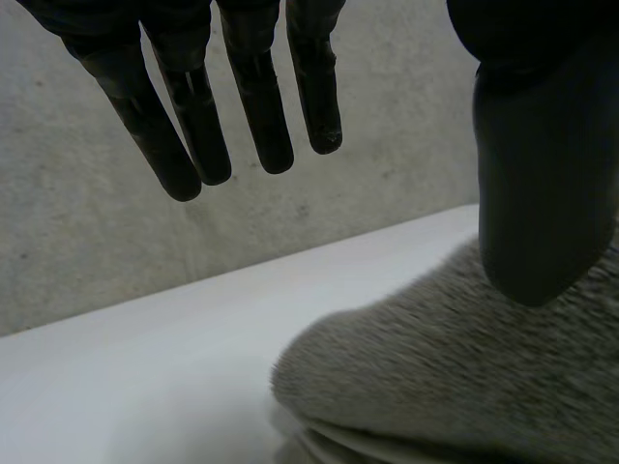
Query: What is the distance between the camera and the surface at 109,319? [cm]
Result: Close to 49.4 cm.
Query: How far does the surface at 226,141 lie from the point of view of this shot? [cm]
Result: The surface at 226,141 sits about 61.4 cm away.
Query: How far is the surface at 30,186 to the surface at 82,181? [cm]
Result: ~6.1 cm
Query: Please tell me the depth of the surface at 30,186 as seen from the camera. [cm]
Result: 49.9 cm, roughly.
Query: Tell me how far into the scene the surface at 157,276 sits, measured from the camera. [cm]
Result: 58.6 cm.
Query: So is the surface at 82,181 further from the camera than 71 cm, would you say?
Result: no
